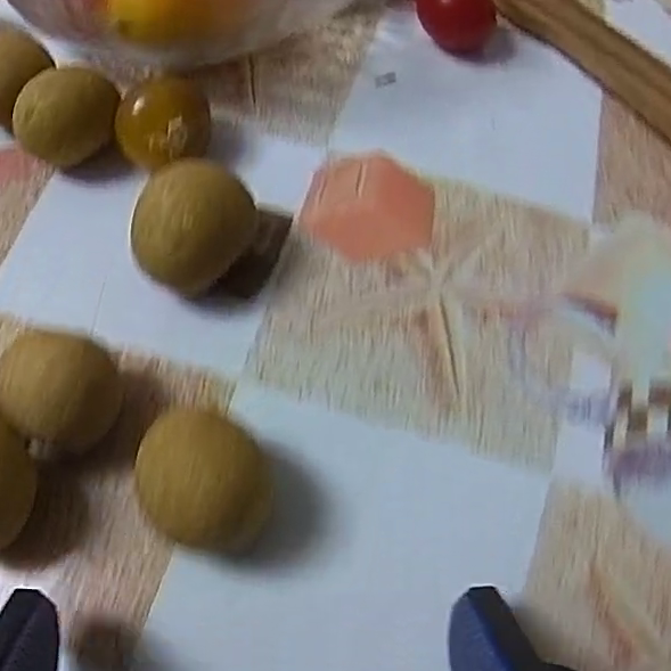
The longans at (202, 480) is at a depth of 114 mm.
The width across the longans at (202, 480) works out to 24 mm.
